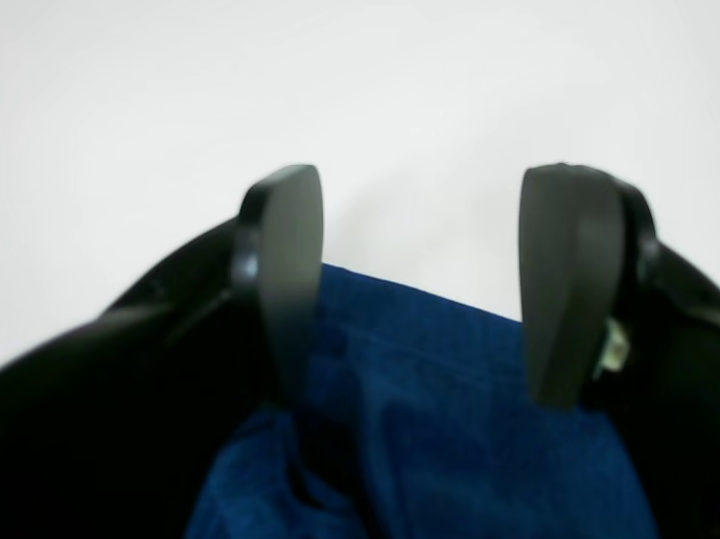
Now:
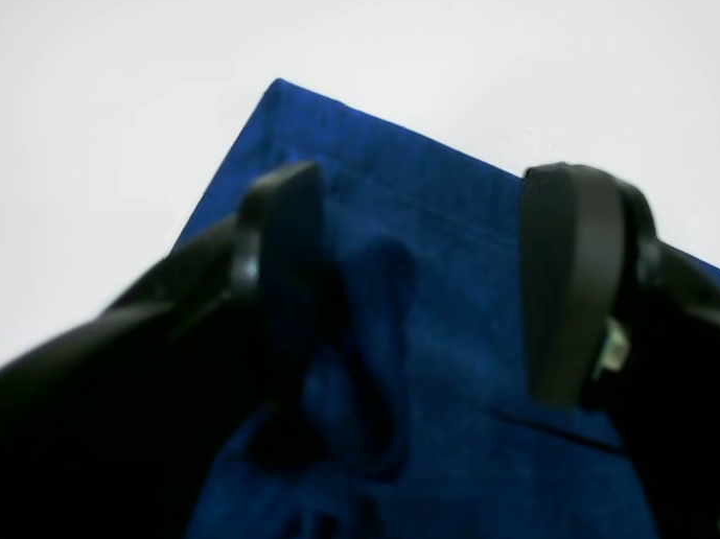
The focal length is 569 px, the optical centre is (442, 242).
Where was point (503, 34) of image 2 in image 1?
[486, 187]
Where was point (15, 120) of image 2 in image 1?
[69, 312]
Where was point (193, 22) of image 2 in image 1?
[217, 208]
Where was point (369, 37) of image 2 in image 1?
[368, 203]
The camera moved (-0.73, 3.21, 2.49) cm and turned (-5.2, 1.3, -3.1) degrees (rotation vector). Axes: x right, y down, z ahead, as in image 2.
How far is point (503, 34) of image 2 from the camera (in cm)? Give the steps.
In image 1: (486, 187)
Lens distortion: small
Without the rotation = (486, 187) rotated by (5.2, -1.3, 3.1) degrees = (478, 137)
Shift in y = 137 - 34 = 103 px
Pixels from centre = 137 - 242 = -105 px
Depth = (focal length · move down - pixels from centre · move ahead) / shift = (569 · 3.21 - (-105) · 2.49) / 103 = (1826.49 - (-261.45)) / 103 = 2087.94 / 103 = 20.3 cm
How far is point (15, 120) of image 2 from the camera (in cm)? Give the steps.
In image 1: (69, 312)
Lens distortion: small
Without the rotation = (69, 312) rotated by (5.2, -1.3, 3.1) degrees = (50, 240)
Shift in y = 240 - 120 = 120 px
Pixels from centre = 240 - 242 = -2 px
Depth = (focal length · move down - pixels from centre · move ahead) / shift = (569 · 3.21 - (-2) · 2.49) / 120 = (1826.49 - (-4.98)) / 120 = 1831.47 / 120 = 15.3 cm
